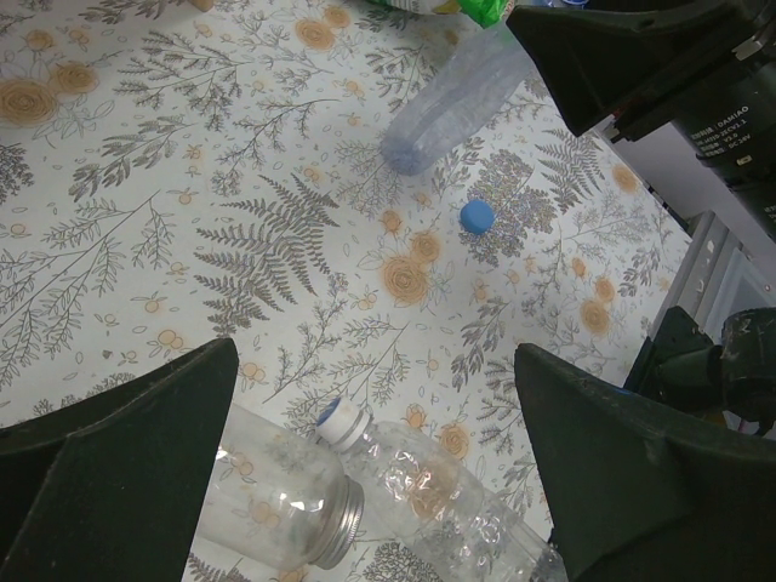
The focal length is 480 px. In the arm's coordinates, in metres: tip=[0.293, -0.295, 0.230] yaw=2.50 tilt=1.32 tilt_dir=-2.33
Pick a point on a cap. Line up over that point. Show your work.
Cap: at (478, 217)
Where the gripper would land: (256, 431)
Error right in the picture ≈ 0.189 m
Error up in the picture ≈ 0.210 m
Picture right, in the arm's axes = (cos(yaw), sin(yaw)) = (cos(2.50), sin(2.50)) = (-0.801, 0.598)
Picture up, in the arm's axes = (-sin(yaw), cos(yaw)) = (-0.598, -0.801)
Move = error right · picture right + error up · picture up = 0.189 · (-0.801, 0.598) + 0.210 · (-0.598, -0.801) = (-0.277, -0.055) m
New position = tip + move = (0.293, -0.295) + (-0.277, -0.055) = (0.016, -0.350) m
Length of the move = √((-0.277)² + (-0.055)²) = 0.282 m
Lined up already (within 0.02 m)? 0.282 ≥ 0.02, so no
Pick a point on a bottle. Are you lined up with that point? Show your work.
Bottle: at (424, 496)
Where the gripper would land: (256, 431)
Error right in the picture ≈ 0.132 m
Error up in the picture ≈ -0.038 m
Picture right, in the arm's axes = (cos(yaw), sin(yaw)) = (cos(2.50), sin(2.50)) = (-0.801, 0.598)
Picture up, in the arm's axes = (-sin(yaw), cos(yaw)) = (-0.598, -0.801)
Move = error right · picture right + error up · picture up = 0.132 · (-0.801, 0.598) + (-0.038) · (-0.598, -0.801) = (-0.083, 0.109) m
New position = tip + move = (0.293, -0.295) + (-0.083, 0.109) = (0.210, -0.186) m
Length of the move = √((-0.083)² + 0.109²) = 0.137 m
Lined up (within 0.02 m)? 0.137 ≥ 0.02, so no
